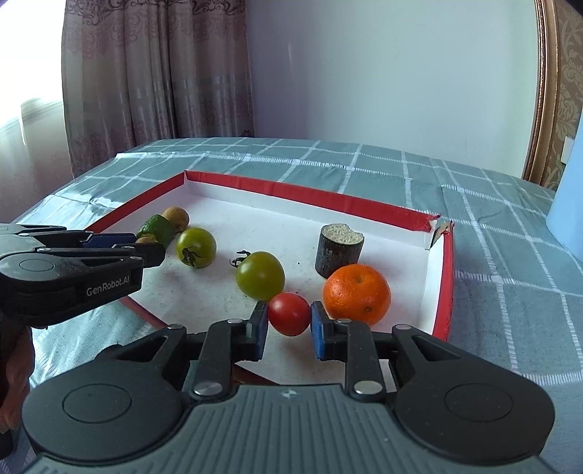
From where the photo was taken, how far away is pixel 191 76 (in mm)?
874

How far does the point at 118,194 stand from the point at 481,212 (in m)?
0.549

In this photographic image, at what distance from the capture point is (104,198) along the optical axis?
37.3cm

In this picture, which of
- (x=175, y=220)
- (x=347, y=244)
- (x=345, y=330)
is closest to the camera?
(x=345, y=330)

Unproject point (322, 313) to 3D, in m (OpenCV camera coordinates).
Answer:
(0.015, 0.030, 0.115)

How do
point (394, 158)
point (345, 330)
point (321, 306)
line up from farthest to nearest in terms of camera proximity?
1. point (394, 158)
2. point (321, 306)
3. point (345, 330)

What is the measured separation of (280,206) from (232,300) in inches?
5.25

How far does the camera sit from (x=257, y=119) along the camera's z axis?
4.160 ft

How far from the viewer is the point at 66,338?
16.0cm

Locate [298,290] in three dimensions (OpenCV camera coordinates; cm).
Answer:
(0.9, 3.6, 20.8)

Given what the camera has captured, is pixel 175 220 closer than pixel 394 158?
Yes

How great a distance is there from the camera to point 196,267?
0.733ft

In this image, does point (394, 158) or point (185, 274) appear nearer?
point (185, 274)

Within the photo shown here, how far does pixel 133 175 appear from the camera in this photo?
0.449m

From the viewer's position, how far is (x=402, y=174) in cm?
40.7

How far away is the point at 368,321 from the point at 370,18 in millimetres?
1094

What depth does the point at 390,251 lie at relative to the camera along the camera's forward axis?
24.0cm

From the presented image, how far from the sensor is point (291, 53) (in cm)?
99.4

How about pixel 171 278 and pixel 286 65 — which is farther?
pixel 286 65

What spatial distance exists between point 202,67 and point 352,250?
117.7 centimetres

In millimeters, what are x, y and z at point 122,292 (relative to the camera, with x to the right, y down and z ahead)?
(-86, 25, 121)

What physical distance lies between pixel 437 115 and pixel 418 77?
0.156 meters

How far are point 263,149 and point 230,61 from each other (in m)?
0.890
